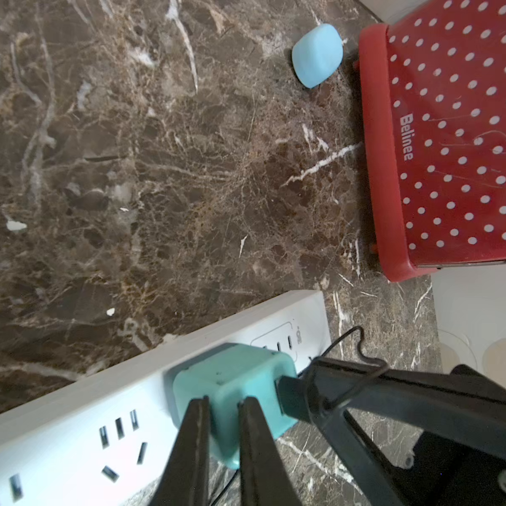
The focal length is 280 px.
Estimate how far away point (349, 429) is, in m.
0.104
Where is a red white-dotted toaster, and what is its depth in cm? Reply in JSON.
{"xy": [477, 131], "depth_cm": 25.1}
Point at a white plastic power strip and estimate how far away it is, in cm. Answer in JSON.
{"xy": [65, 420], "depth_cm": 10.5}
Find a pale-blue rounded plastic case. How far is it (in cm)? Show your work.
Pixel: (318, 54)
Edges: (295, 74), (340, 36)
Apparent span = √((340 - 295)² + (74 - 36)²) = 59 px
Real span ≈ 5.4 cm
Distance from the camera = focal length · real span / apparent span = 280 · 5.4 / 59 = 25.6 cm
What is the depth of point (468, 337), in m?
0.488
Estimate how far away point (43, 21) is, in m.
0.138
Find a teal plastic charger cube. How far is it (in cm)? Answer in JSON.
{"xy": [227, 385], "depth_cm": 10.3}
